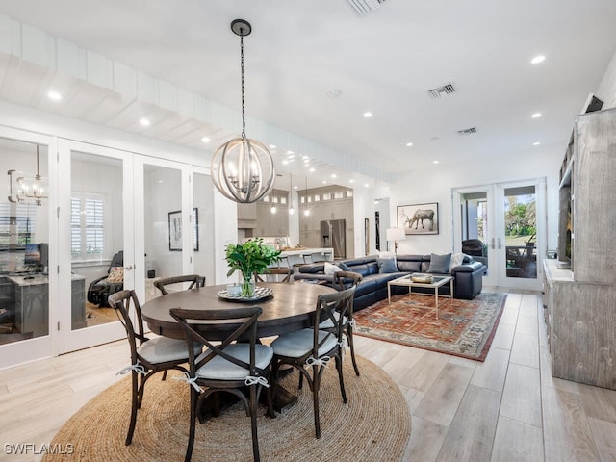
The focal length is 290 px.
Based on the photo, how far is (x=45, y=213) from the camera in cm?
320

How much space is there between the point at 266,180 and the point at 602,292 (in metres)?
2.98

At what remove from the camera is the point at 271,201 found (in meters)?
10.2

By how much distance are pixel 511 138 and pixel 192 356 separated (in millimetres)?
6340

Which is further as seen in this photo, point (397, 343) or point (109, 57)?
point (397, 343)

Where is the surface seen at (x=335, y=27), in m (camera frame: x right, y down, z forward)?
(0.23, -1.69, 2.44)

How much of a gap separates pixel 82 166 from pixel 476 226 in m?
7.73

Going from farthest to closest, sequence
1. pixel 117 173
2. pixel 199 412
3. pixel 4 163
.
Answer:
1. pixel 117 173
2. pixel 4 163
3. pixel 199 412

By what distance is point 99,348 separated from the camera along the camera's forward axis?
11.1 ft

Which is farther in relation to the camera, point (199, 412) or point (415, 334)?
point (415, 334)

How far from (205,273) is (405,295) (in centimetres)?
377

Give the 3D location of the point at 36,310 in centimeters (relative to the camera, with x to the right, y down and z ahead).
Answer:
(-289, 84, 312)

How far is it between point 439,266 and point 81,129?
20.5ft

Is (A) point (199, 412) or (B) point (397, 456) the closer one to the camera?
(B) point (397, 456)

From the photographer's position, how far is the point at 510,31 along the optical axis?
254 cm

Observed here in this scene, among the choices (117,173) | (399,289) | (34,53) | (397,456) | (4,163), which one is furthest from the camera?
(399,289)

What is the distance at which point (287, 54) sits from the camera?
277 cm

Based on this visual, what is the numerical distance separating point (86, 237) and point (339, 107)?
355 centimetres

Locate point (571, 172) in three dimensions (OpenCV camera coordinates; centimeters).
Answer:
(261, -58, 291)

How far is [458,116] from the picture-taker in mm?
4395

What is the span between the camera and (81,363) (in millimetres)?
2986

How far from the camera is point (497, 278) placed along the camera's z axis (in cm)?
681

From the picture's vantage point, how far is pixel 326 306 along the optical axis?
6.21ft
